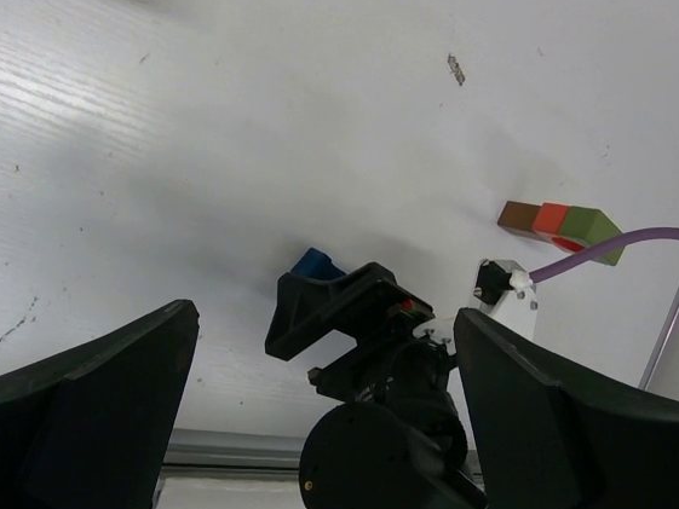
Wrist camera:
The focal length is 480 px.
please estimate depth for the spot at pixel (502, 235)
Approximately 529mm
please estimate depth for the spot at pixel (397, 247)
Approximately 465mm
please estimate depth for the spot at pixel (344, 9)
Approximately 388mm
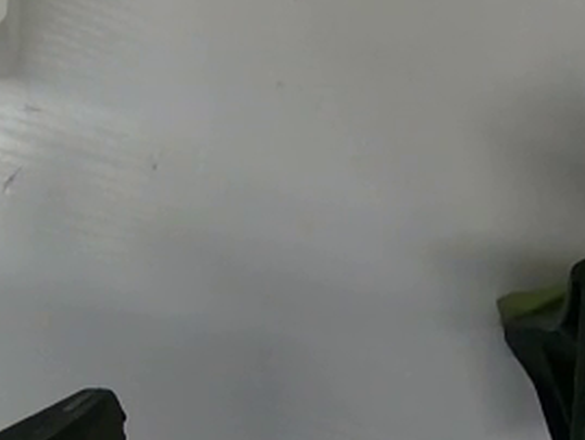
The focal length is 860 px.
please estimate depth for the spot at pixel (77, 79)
Approximately 324mm
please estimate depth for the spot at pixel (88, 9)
Approximately 325mm
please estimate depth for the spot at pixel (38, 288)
Approximately 322mm
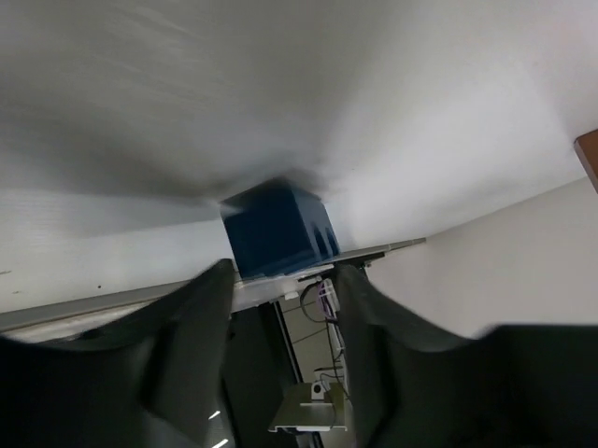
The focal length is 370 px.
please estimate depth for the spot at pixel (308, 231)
Approximately 135mm
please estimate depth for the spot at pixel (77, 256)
Approximately 147mm
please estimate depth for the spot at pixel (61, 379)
Approximately 47mm
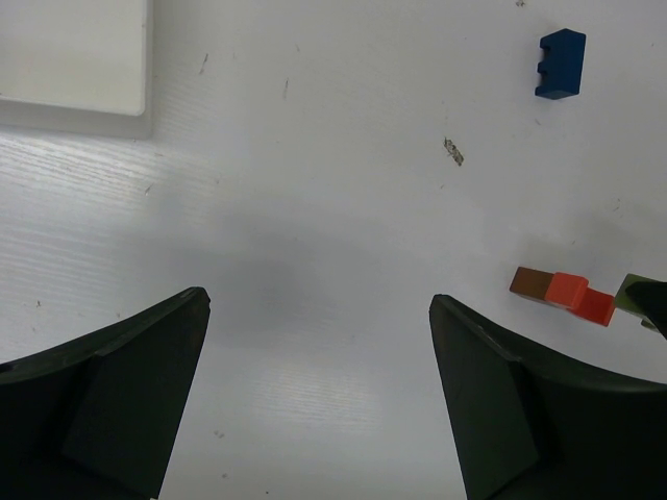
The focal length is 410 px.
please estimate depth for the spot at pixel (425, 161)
Approximately 390mm
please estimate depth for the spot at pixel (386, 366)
Approximately 405mm
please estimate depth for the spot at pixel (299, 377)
Approximately 370mm
